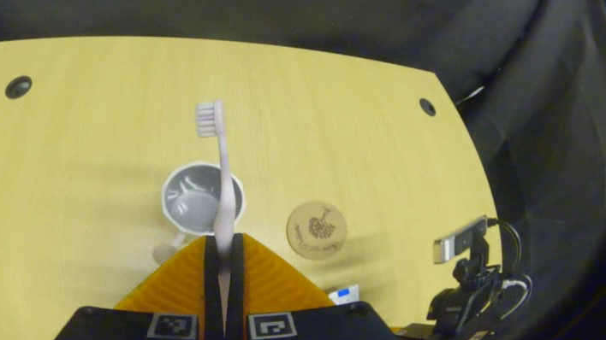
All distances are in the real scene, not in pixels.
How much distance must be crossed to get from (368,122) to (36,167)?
0.614 meters

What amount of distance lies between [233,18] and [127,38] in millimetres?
254

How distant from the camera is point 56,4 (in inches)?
12.06

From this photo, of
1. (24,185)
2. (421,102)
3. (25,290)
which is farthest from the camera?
(421,102)

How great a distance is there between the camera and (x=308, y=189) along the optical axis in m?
0.441

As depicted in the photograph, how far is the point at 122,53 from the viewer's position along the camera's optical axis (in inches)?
15.74

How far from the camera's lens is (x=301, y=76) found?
540 millimetres

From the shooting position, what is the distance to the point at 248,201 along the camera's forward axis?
1.297 ft

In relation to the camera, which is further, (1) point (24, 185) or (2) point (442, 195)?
(2) point (442, 195)

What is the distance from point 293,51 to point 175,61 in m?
0.268

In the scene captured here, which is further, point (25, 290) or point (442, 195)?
point (442, 195)

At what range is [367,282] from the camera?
0.410m

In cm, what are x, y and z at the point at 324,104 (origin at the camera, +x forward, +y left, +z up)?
(52.9, -4.7, 14.3)

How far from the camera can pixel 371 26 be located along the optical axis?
2.164ft

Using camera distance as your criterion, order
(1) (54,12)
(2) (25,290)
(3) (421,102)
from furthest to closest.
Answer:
(3) (421,102)
(1) (54,12)
(2) (25,290)

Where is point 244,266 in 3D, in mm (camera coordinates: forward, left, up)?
(116, 23, -50)

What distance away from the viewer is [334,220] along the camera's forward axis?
1.423 feet

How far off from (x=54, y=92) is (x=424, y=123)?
809mm

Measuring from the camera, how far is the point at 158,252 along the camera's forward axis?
0.315m

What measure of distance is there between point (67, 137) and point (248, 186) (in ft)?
1.000

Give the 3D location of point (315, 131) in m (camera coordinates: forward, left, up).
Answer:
(0.493, -0.024, 0.078)

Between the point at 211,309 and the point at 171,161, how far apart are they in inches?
13.33
